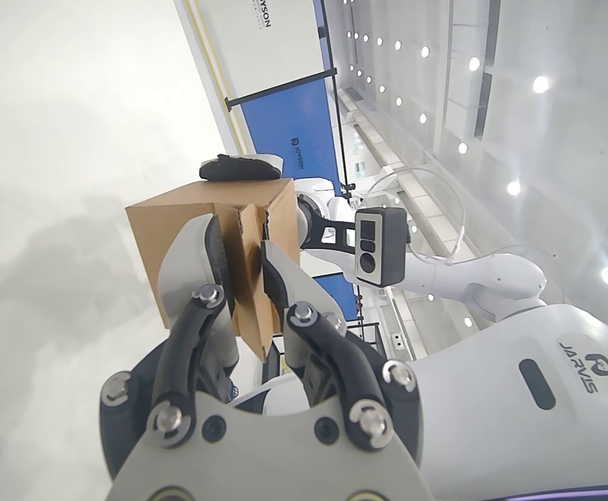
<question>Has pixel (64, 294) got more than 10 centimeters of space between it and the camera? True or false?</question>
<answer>True</answer>
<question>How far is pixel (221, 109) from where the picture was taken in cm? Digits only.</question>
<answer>252.3</answer>
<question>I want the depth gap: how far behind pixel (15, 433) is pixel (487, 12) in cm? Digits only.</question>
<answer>386.5</answer>
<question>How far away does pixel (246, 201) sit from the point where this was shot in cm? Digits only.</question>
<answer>13.6</answer>
